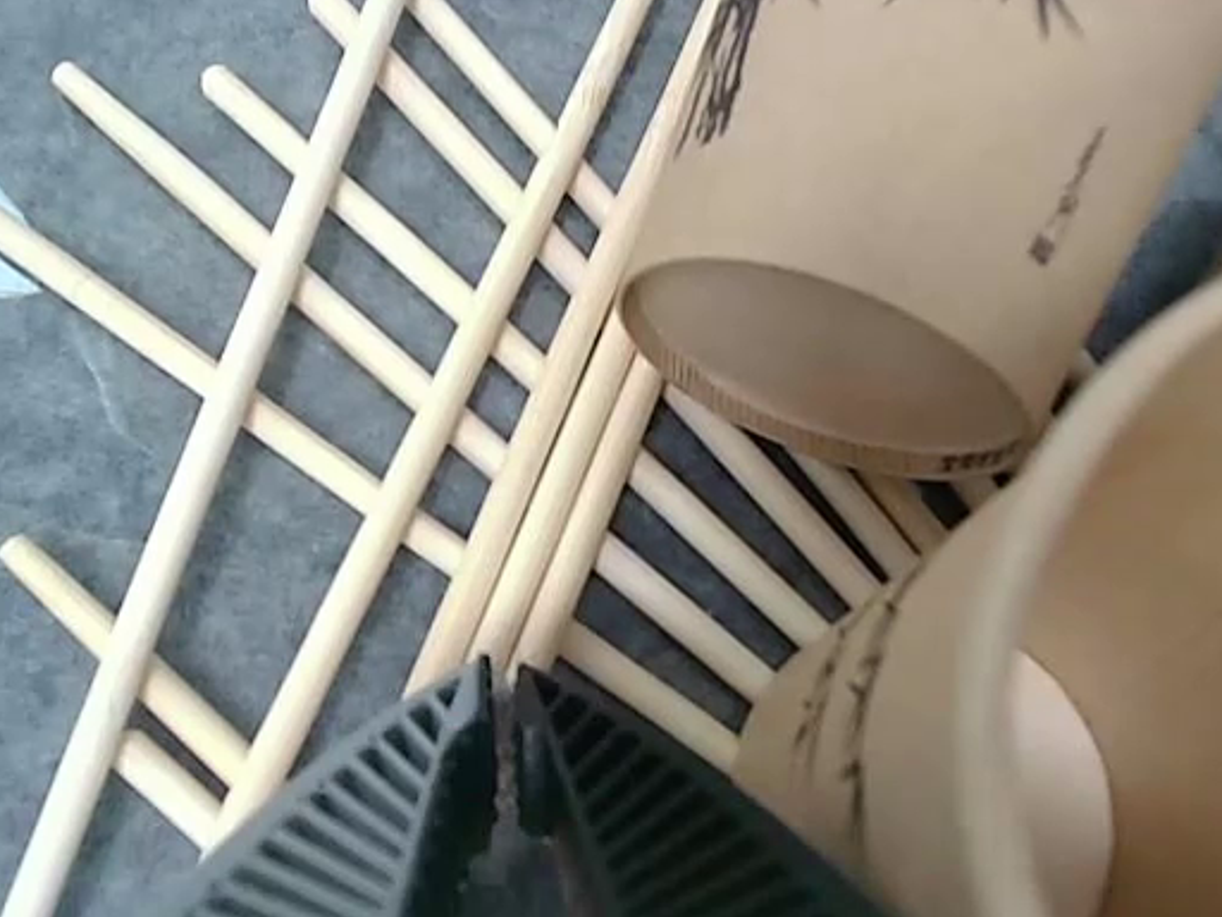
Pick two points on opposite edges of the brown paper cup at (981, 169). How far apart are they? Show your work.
Real size ~ 5.0 cm
Endpoints: (713, 33), (1130, 245)
Apparent size = sqrt((1130 - 713)**2 + (245 - 33)**2) = 468 px
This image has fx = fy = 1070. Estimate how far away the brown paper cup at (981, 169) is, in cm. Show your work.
Depth = focal length * real size / apparent size = 1070 * 5.0 / 468 = 11.4 cm
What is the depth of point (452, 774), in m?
0.105
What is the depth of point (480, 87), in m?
0.172
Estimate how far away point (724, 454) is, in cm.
15.9
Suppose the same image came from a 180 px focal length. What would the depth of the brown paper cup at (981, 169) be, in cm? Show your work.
Depth = focal length * real size / apparent size = 180 * 5.0 / 468 = 1.9 cm
